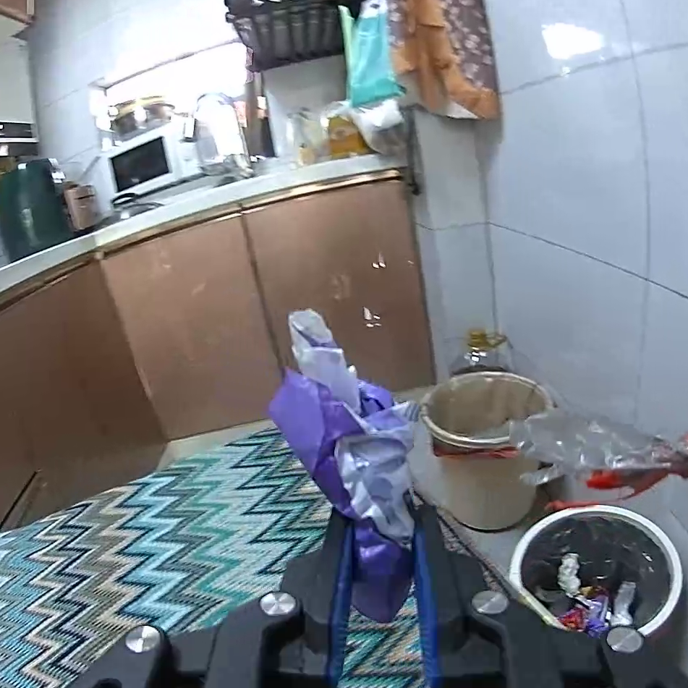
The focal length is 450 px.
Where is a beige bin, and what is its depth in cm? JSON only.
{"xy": [469, 412], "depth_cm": 103.6}
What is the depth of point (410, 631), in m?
0.298
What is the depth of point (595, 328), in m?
0.664
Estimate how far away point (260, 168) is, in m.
1.463
